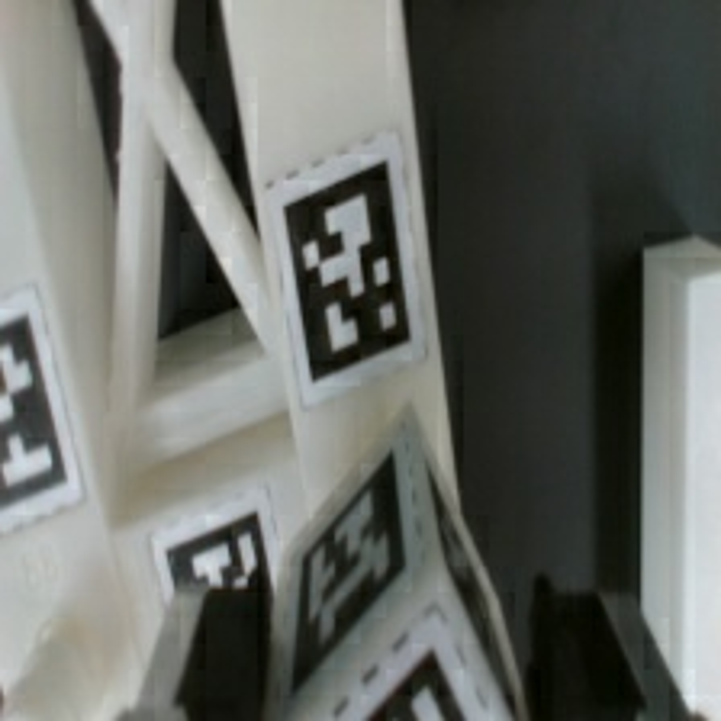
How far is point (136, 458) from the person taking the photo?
0.377ft

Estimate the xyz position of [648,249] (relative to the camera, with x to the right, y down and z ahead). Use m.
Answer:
(0.111, -0.023, 0.201)

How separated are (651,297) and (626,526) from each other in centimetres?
5.8

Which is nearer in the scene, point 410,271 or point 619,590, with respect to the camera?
point 410,271

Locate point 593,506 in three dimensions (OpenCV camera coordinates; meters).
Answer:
(0.097, 0.036, 0.217)

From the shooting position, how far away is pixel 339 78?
0.095m

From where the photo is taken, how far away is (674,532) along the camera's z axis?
196 mm

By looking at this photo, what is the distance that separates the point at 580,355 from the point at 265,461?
148mm

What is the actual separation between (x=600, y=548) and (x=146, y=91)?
0.661 feet

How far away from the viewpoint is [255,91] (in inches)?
3.74

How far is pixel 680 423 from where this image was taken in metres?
0.186

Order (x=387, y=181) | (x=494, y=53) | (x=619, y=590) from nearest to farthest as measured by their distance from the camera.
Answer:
1. (x=387, y=181)
2. (x=494, y=53)
3. (x=619, y=590)

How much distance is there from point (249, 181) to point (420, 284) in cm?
11.3

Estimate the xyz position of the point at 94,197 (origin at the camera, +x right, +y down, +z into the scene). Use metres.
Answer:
(-0.063, -0.020, 0.118)

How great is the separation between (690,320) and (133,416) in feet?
0.576

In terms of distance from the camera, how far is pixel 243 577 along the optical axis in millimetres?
111

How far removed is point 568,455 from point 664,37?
97mm

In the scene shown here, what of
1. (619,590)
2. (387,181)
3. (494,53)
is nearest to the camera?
(387,181)

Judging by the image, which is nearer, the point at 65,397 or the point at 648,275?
the point at 65,397

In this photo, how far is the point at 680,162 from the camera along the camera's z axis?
0.196 metres

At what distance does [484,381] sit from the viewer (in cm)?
20.8

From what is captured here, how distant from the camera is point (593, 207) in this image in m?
0.198

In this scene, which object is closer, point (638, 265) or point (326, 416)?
point (326, 416)
